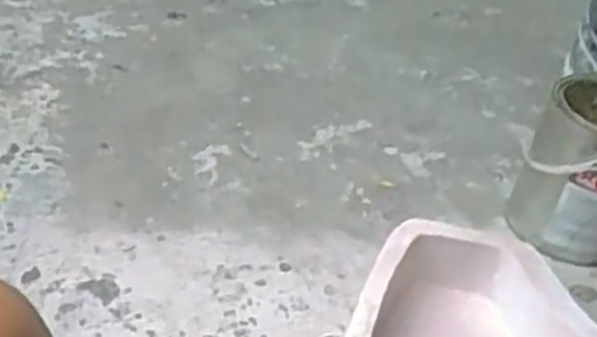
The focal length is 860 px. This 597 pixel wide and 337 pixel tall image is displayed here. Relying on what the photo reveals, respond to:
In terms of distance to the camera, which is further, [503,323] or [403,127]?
[403,127]

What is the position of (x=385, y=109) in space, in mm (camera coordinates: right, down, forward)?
(144, -100, 1469)

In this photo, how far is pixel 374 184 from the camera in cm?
130.8

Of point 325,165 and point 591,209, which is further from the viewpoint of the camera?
point 325,165

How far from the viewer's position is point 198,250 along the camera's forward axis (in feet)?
3.622

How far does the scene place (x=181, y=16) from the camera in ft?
5.434

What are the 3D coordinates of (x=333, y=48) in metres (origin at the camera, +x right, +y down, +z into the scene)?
(0.065, -0.226, 1.632)

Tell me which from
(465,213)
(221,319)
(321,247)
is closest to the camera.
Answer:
(221,319)

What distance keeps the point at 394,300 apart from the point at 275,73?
0.623m

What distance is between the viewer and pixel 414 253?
104.2 centimetres

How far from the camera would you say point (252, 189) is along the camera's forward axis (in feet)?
4.084

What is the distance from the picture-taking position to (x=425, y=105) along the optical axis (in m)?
1.532

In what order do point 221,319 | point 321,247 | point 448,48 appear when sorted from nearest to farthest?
point 221,319 → point 321,247 → point 448,48

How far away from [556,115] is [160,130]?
0.565m

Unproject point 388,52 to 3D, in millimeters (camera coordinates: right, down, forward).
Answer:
(169, -220, 1650)

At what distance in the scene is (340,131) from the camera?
140.5cm

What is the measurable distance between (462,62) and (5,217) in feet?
3.416

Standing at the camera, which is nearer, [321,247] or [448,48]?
[321,247]

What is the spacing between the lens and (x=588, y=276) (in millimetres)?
1197

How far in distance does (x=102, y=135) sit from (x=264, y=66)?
40.1 cm

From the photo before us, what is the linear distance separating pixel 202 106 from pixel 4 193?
1.239ft

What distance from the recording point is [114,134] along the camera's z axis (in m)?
1.284

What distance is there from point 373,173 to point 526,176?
0.713ft
